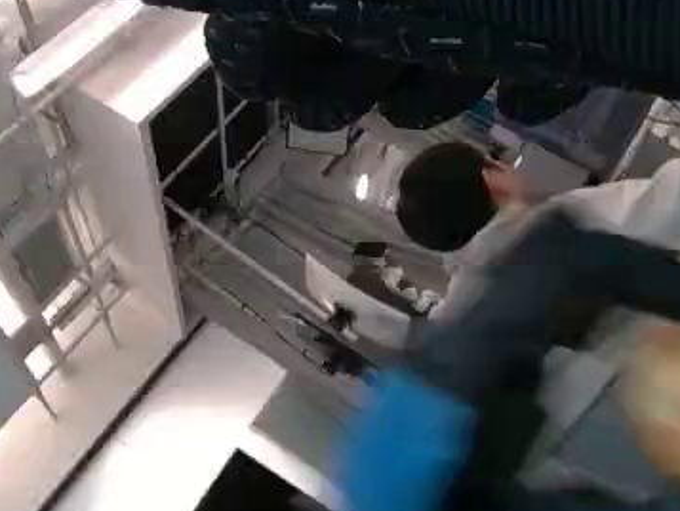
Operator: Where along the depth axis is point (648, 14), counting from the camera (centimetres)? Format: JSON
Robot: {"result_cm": 8.5}
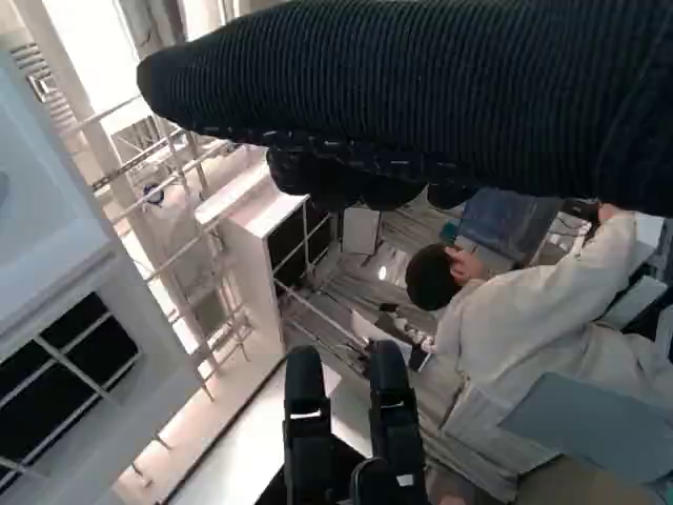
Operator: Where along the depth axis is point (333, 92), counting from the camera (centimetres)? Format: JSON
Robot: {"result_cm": 6.5}
